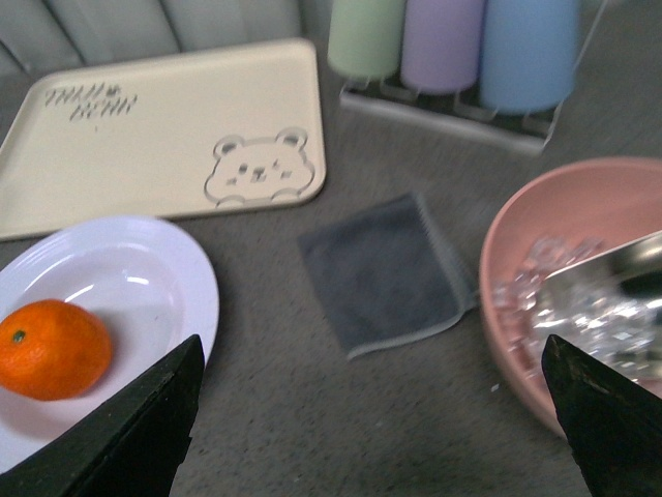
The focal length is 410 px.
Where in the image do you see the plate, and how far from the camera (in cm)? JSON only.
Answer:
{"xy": [172, 285], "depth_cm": 35.3}

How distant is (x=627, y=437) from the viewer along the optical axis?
2.97 inches

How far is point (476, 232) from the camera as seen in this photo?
1.217 ft

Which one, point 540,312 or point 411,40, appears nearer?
point 540,312

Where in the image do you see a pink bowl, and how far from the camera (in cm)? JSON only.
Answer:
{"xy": [532, 220], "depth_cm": 29.3}

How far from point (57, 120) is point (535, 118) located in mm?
568

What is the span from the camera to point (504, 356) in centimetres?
22.5

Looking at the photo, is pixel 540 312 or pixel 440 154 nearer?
pixel 540 312

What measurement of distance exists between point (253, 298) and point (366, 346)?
0.11 metres

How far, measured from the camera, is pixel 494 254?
275 mm

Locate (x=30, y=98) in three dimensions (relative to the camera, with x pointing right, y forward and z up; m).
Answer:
(-0.394, 0.534, 0.202)

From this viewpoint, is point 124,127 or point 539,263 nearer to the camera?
point 539,263

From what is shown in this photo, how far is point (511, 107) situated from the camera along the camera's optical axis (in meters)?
0.37

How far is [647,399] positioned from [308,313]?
0.923 feet

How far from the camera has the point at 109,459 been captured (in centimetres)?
6.5

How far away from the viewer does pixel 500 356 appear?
0.24 meters

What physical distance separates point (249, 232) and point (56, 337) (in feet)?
0.58

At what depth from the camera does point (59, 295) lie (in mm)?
364

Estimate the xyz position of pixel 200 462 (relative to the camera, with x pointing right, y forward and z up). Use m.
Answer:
(-0.095, 0.295, -0.150)
